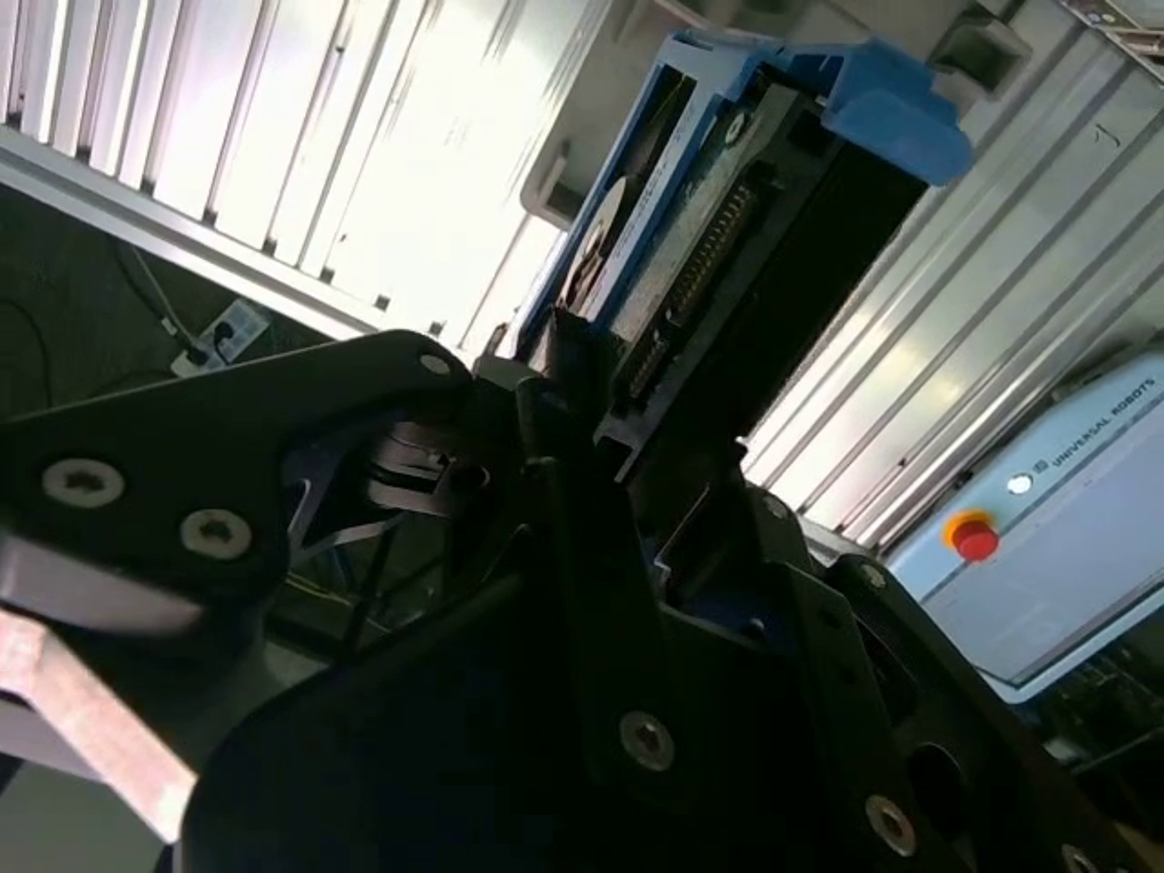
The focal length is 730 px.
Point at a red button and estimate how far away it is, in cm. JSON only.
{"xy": [975, 541], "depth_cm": 51.9}
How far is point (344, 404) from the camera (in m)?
0.094
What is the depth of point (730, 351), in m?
0.116
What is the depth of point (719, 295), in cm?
11.5
